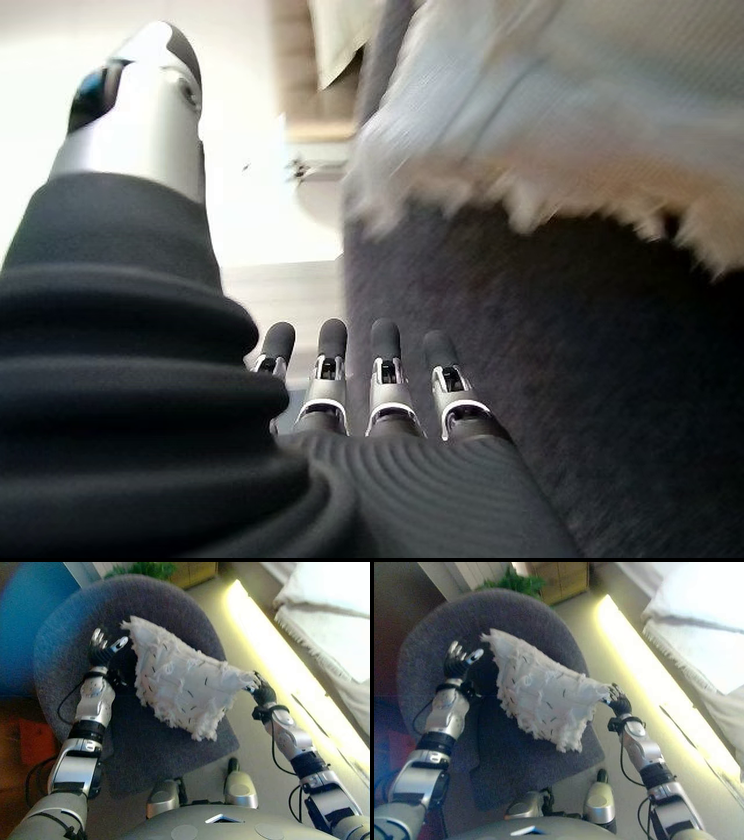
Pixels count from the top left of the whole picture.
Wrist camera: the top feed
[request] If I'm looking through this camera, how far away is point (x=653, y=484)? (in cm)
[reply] 27.3
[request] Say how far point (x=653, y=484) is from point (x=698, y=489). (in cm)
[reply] 2.9
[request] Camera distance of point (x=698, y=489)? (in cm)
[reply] 26.6
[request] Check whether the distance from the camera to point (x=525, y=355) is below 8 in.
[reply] no
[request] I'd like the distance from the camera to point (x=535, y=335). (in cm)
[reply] 33.7
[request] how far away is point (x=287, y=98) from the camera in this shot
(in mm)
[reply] 1703
